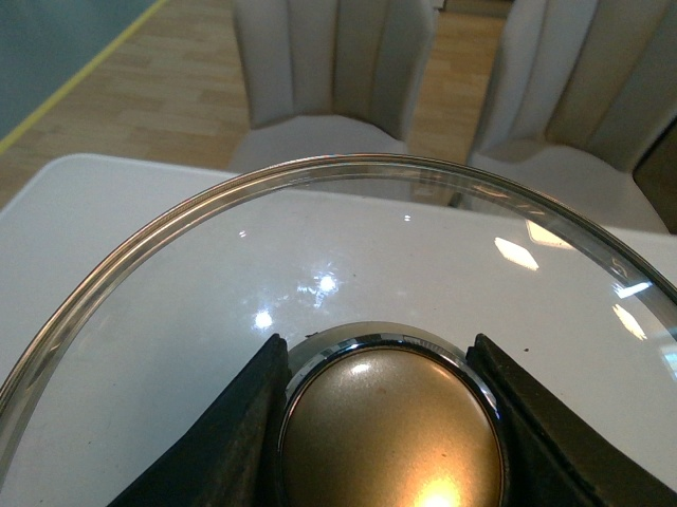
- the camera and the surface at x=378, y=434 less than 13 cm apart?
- yes
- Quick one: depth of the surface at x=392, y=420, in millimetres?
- I'd estimate 79 mm.
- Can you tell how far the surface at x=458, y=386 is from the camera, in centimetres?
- Looks like 8 cm.
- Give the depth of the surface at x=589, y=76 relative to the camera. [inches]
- I'd estimate 42 in.
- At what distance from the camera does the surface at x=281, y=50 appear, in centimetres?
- It's 109 cm away.
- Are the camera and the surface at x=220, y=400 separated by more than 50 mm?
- yes
